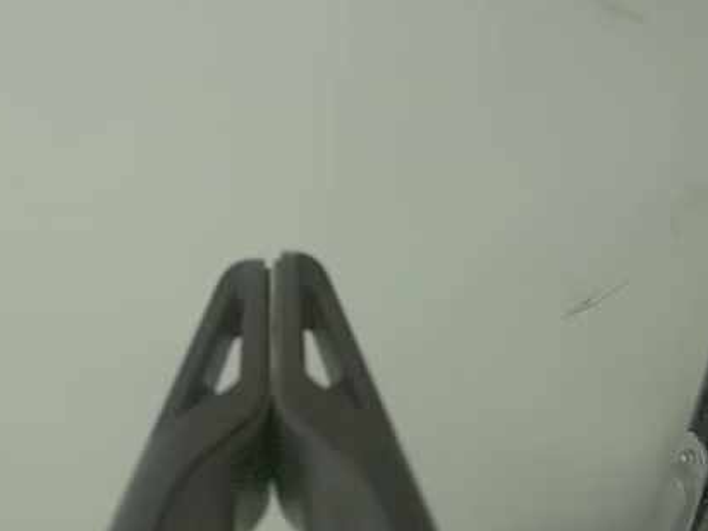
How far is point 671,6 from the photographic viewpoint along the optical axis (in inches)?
23.69

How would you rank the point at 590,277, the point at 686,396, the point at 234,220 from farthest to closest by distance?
the point at 686,396
the point at 590,277
the point at 234,220

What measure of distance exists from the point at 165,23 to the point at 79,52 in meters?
0.06

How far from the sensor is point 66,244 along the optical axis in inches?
24.60

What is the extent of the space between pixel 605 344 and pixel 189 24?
1.513 ft

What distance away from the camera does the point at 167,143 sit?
23.25 inches

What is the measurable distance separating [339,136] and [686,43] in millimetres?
245

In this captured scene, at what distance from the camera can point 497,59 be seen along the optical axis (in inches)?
23.64

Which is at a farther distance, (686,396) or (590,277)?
(686,396)

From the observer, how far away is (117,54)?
1.791ft

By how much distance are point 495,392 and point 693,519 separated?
230 millimetres

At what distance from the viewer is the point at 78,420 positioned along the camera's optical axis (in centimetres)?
73.2

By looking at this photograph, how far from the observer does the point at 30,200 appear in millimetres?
597

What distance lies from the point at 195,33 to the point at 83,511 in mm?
487

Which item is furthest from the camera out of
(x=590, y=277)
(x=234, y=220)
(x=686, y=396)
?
(x=686, y=396)

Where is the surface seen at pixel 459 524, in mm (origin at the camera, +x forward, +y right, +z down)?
(903, 106, 265)

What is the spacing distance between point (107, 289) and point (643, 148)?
0.42m

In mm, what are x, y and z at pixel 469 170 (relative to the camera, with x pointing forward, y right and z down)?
(652, 85, -71)

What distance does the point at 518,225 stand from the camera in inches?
27.16

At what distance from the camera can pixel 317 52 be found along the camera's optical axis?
572 mm

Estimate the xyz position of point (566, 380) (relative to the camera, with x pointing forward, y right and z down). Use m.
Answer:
(0.804, 0.188, 0.103)

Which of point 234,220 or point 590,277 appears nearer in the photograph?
point 234,220

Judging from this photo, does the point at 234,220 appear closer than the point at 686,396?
Yes
